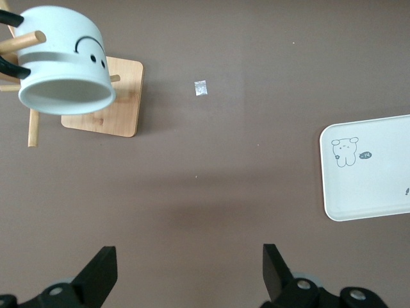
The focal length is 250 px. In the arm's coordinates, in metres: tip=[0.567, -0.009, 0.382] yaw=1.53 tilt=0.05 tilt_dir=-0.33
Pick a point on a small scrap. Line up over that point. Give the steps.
Small scrap: pixel (200, 88)
Where the gripper would land: (205, 161)
Offset right in the image: about -0.005 m
Offset up in the image: about 0.155 m
Image right, in the arm's axes = (cos(yaw), sin(yaw)) = (cos(1.53), sin(1.53)) = (0.041, 0.999)
Image up, in the arm's axes = (-sin(yaw), cos(yaw)) = (-0.999, 0.041)
Move = offset right * image right + offset up * image up = -0.005 * (0.041, 0.999) + 0.155 * (-0.999, 0.041) = (-0.155, 0.001) m
Target = tip + move = (0.567, -0.009) + (-0.155, 0.001) = (0.412, -0.008) m
Distance to move = sqrt((-0.155)^2 + 0.001^2) = 0.155 m
Lined up before moving (within 0.02 m)? 0.155 >= 0.02, so no
